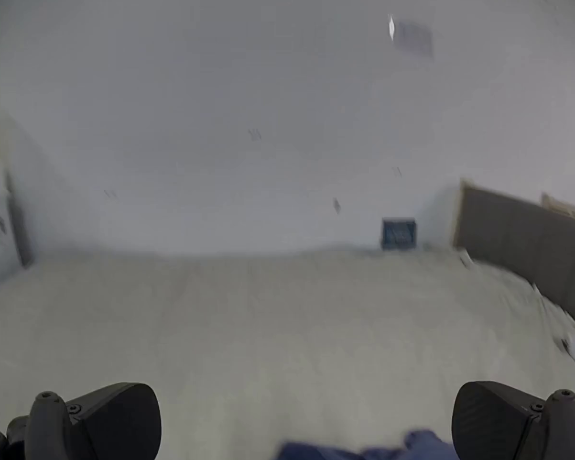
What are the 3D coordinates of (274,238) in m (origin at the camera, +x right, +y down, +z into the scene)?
(-0.054, 0.037, 1.139)

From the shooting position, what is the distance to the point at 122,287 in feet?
2.651

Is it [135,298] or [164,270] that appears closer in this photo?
[135,298]

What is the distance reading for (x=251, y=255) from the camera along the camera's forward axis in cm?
113.3

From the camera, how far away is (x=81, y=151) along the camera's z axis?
0.963 metres

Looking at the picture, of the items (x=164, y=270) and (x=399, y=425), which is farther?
(x=164, y=270)

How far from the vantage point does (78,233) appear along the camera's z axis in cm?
104.8

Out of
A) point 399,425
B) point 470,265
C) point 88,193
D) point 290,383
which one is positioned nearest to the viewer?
point 399,425

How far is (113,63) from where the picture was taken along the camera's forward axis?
2.884 feet

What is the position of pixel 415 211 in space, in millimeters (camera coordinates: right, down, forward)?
(594, -96, 1171)

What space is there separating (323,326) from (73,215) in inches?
47.60

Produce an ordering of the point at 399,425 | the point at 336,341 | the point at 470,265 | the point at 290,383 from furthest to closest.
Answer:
the point at 470,265 → the point at 336,341 → the point at 290,383 → the point at 399,425

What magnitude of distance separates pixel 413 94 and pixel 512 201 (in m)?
0.623

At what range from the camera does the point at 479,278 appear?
0.792 metres

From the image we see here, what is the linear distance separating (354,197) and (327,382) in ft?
2.729

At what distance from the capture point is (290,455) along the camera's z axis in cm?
29.6

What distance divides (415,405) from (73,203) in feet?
4.747

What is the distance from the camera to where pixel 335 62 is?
979 millimetres

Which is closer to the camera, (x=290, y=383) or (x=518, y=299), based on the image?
(x=290, y=383)

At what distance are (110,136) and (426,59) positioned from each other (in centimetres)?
143.0

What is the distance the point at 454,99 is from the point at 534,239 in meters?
0.775

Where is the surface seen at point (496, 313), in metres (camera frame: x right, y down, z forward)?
(0.587, 0.226, 0.585)

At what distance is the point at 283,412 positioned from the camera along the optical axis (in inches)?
14.90
